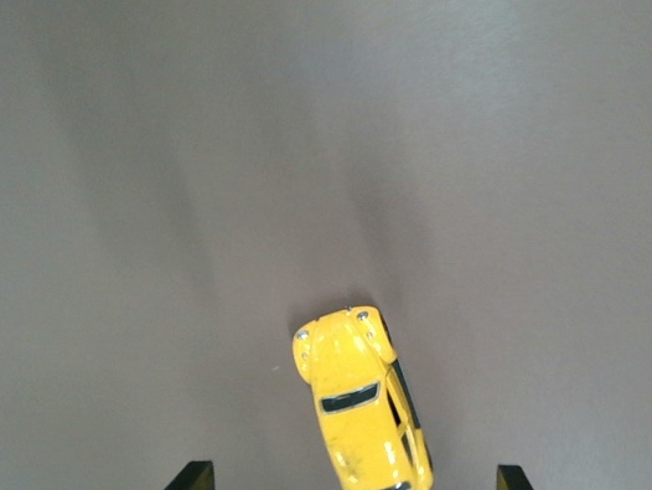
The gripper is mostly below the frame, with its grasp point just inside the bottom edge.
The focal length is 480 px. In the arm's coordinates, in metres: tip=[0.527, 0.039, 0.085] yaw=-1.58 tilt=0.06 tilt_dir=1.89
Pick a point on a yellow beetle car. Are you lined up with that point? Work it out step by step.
Yellow beetle car: at (361, 405)
Going straight down, the gripper lands at: (372, 416)
Offset right in the image ≈ -0.005 m
Offset up in the image ≈ 0.005 m
Image right, in the arm's axes = (cos(yaw), sin(yaw)) = (cos(-1.58), sin(-1.58)) = (-0.009, -1.000)
Image up, in the arm's axes = (-sin(yaw), cos(yaw)) = (1.000, -0.009)
Move = offset right * image right + offset up * image up = -0.005 * (-0.009, -1.000) + 0.005 * (1.000, -0.009) = (0.005, 0.005) m
New position = tip + move = (0.527, 0.039) + (0.005, 0.005) = (0.532, 0.044) m
Distance to move = sqrt(0.005^2 + 0.005^2) = 0.007 m
Lined up (within 0.02 m)? 0.007 < 0.02, so yes
